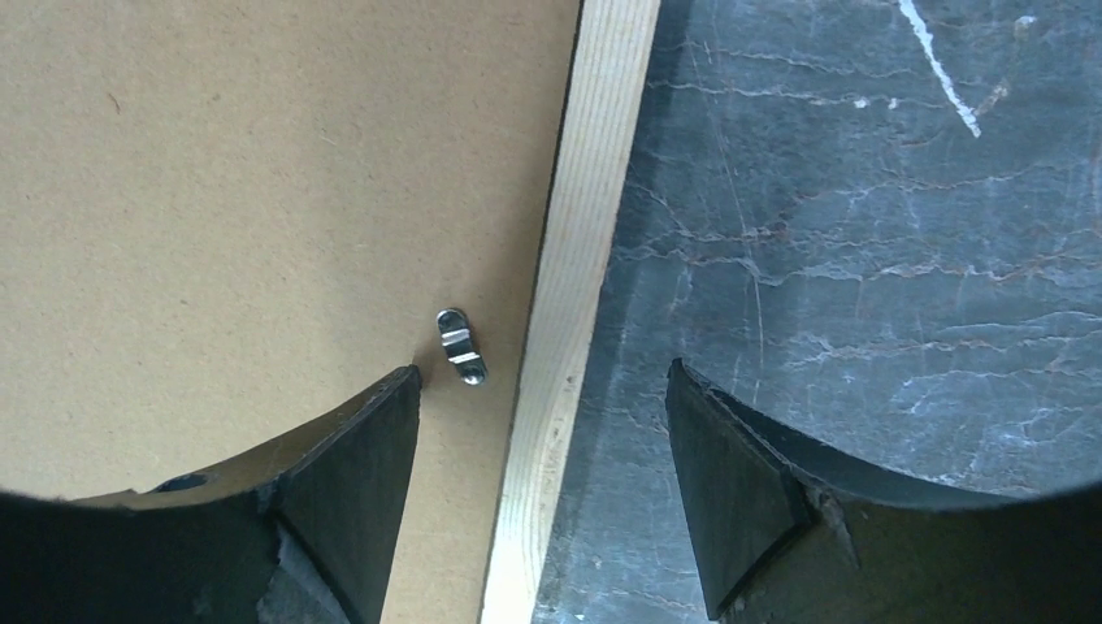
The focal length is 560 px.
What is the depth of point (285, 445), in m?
0.09
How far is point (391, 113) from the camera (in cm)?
14.2
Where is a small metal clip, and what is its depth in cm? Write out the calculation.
Location: (452, 324)
Endpoints: (447, 310), (475, 384)
Size in the image = √((475 - 447)² + (384 - 310)²) = 79 px
Physical size ≈ 2.3 cm
Depth = focal length · physical size / size in the image = 560 · 2.3 / 79 = 16.3 cm
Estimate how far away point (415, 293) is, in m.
0.16
